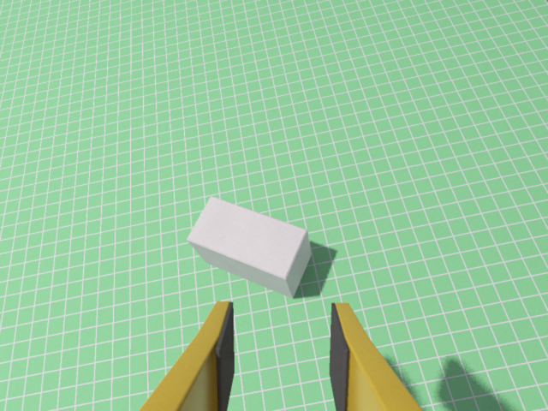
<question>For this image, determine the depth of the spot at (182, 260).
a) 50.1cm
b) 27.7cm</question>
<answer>b)</answer>
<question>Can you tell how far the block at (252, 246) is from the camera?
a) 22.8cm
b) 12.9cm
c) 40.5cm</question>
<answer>a)</answer>
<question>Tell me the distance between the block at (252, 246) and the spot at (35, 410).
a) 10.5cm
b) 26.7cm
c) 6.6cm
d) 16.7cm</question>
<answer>d)</answer>
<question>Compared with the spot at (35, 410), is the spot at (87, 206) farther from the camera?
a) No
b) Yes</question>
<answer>b)</answer>
